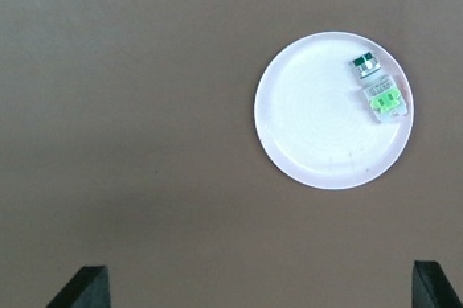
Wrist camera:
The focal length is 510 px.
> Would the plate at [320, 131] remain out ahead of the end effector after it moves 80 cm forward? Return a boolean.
false
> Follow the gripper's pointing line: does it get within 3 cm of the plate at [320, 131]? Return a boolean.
false
